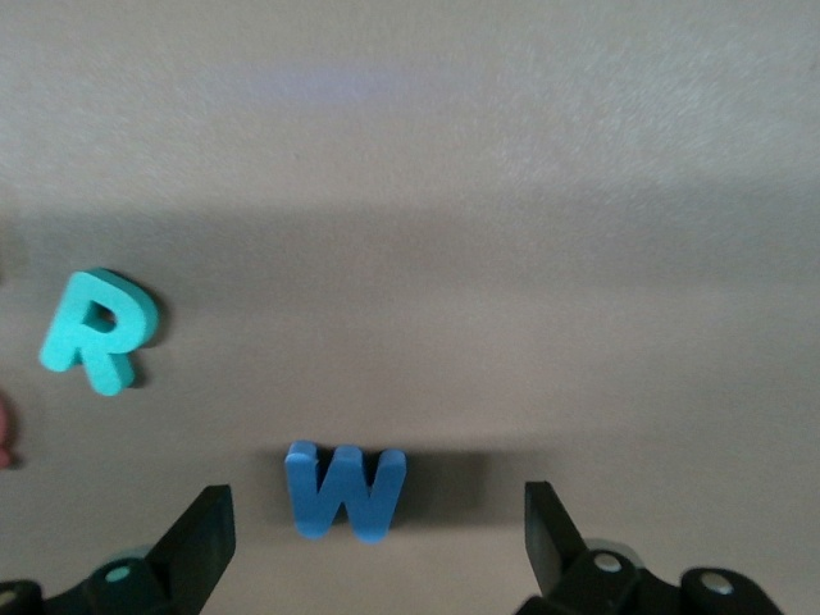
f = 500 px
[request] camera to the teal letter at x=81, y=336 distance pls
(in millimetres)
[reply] The depth is 145mm.
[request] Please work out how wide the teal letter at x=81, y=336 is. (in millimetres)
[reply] I'd say 25mm.
